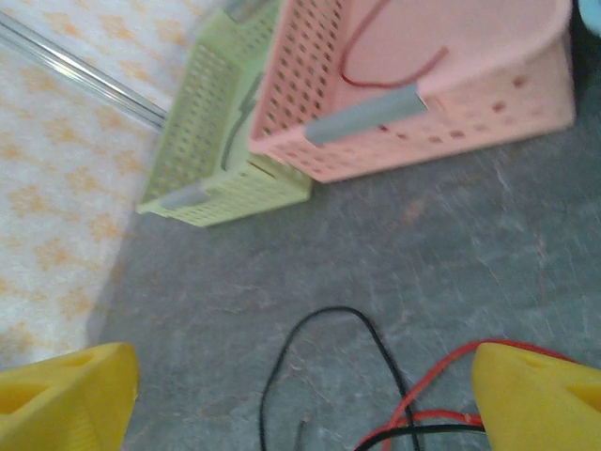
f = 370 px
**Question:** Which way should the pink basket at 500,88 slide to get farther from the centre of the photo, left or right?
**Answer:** right

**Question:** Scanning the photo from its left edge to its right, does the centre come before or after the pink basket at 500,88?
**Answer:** before

